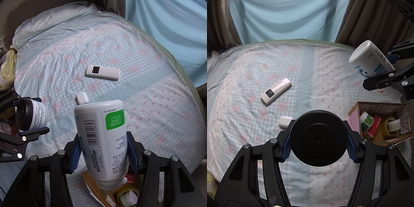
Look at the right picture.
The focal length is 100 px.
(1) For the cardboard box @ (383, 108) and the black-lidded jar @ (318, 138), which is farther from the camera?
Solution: The cardboard box.
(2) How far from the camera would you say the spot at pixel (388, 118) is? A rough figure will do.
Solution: 34cm.
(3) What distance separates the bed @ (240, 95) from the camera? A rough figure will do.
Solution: 41cm.
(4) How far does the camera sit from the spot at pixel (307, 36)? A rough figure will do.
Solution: 83cm.
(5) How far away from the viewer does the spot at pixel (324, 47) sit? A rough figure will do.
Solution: 60cm.
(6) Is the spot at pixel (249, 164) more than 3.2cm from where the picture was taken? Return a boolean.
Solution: True
